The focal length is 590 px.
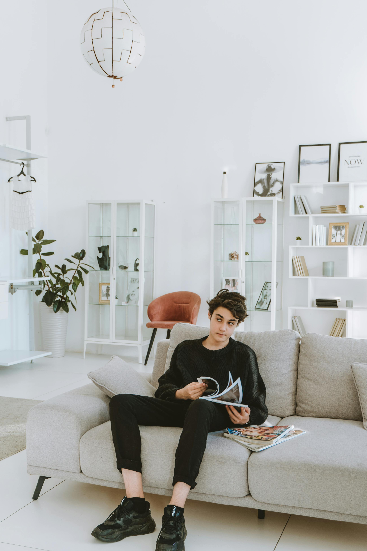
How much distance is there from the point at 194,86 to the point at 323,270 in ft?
7.84

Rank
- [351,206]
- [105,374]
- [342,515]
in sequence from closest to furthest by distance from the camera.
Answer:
1. [342,515]
2. [105,374]
3. [351,206]

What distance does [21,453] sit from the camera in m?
3.52

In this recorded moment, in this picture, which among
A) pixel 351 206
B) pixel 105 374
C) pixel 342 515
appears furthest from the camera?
pixel 351 206

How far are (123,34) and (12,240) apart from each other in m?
3.44

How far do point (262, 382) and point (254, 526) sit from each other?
24.4 inches

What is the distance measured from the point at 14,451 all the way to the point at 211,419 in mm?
1561

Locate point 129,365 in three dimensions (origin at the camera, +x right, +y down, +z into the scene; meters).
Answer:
(-0.30, 0.50, 3.29)

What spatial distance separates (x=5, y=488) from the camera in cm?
300

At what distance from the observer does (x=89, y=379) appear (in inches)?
200

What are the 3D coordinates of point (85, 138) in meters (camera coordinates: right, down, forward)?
(-1.13, -1.57, 6.71)

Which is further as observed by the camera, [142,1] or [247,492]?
[142,1]

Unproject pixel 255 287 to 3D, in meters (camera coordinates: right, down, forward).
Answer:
(0.71, 0.12, 5.85)

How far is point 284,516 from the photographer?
270cm

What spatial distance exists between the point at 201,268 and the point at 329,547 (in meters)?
4.08

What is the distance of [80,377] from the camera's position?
18.1 feet

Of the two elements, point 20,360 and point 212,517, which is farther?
point 20,360

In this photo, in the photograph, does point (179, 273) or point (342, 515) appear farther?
point (179, 273)

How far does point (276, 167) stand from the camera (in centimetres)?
594

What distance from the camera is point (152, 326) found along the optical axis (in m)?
5.87

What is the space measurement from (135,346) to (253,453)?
423cm

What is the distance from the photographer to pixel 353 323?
5750 millimetres

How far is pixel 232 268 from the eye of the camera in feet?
19.3
